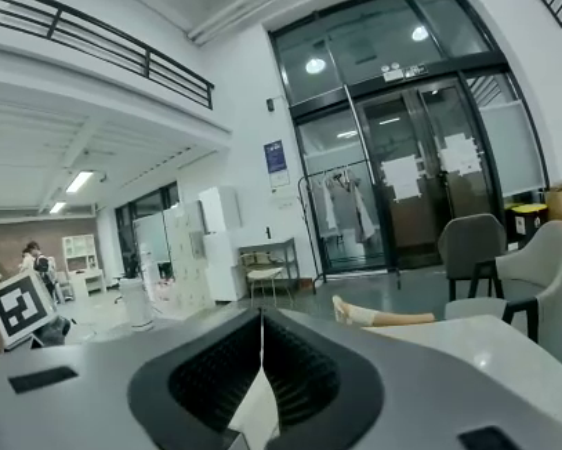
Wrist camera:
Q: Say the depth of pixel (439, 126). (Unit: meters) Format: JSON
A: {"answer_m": 2.188}
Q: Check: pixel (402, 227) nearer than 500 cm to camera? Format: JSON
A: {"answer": true}
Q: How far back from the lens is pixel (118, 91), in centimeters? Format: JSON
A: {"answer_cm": 143.3}
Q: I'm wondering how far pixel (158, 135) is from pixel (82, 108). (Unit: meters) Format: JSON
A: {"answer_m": 0.964}
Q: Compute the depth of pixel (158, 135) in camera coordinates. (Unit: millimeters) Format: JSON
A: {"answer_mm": 2153}
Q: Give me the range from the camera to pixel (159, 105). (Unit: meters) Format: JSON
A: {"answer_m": 1.876}
